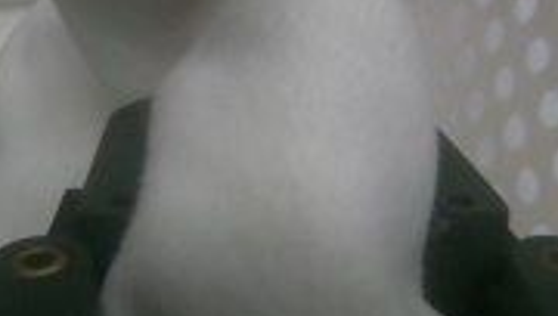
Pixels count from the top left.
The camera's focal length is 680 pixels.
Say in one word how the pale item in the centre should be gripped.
Gently
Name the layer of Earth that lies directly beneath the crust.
The mantle
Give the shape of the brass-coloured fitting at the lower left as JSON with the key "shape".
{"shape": "ring"}
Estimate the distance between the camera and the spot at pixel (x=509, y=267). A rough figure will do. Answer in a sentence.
In camera coordinates, the spot at pixel (x=509, y=267) has a depth of 0.08 m.
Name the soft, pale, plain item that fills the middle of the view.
A piece of white fabric
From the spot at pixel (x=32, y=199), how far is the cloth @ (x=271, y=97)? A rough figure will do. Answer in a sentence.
From the spot at pixel (x=32, y=199) to the cloth @ (x=271, y=97) it is 0.07 m.
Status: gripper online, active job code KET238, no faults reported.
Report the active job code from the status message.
KET238
